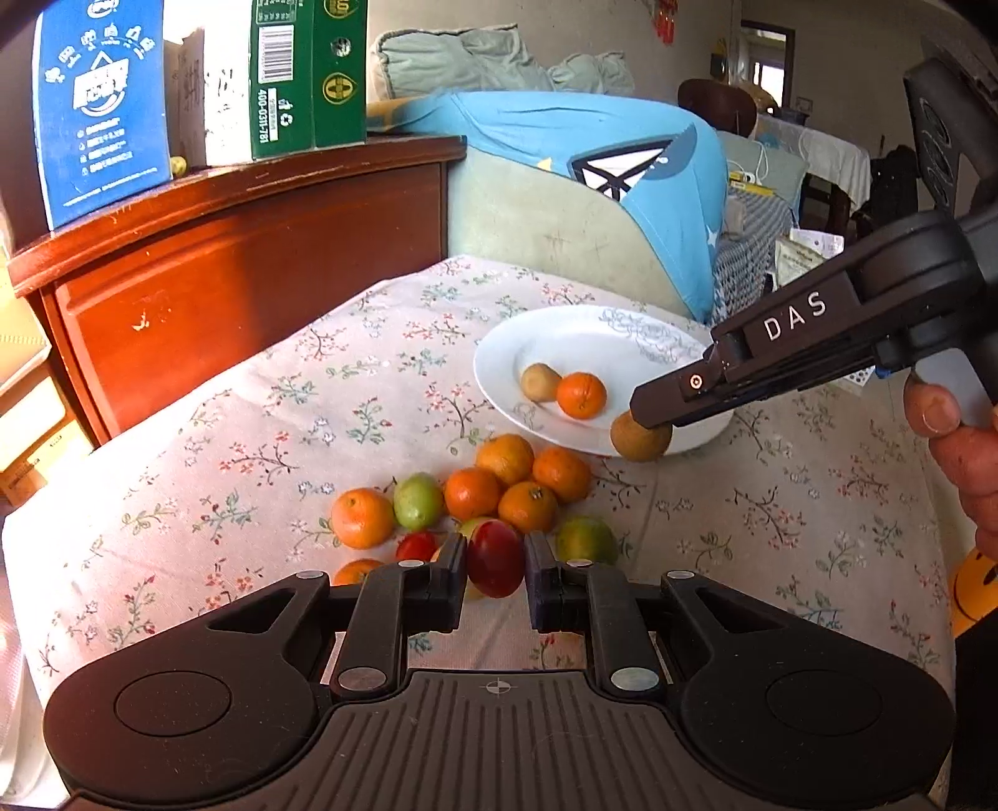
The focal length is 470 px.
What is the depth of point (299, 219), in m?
0.369
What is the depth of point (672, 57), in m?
1.563
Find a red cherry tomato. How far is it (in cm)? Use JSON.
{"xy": [497, 564], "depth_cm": 13.8}
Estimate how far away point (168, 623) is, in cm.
17.8
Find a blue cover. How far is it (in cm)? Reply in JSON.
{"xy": [649, 156], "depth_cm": 37.7}
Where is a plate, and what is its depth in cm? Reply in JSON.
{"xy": [625, 347], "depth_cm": 39.1}
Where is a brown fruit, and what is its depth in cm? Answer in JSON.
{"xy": [635, 443], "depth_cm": 19.9}
